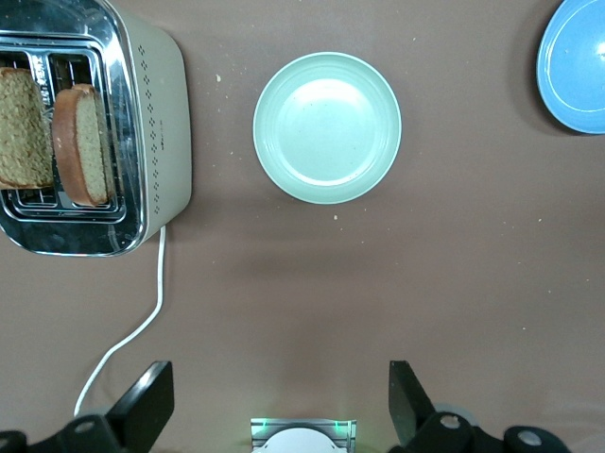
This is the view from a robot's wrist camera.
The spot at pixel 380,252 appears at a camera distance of 57.0 cm.
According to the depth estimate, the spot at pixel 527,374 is 64.3 cm from the camera.
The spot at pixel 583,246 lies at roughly 56.9 cm from the camera.
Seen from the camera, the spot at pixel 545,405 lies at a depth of 66.4 cm.
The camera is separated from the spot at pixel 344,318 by 60.6 cm.
